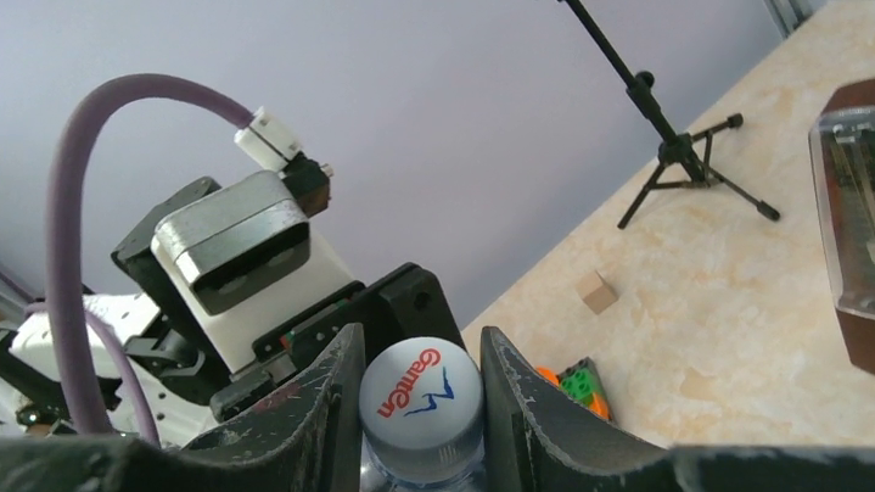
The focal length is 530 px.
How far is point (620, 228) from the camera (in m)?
0.666
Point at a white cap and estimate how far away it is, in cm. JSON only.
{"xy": [421, 400], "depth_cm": 10.8}
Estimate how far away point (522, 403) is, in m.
0.089
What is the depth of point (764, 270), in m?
0.476
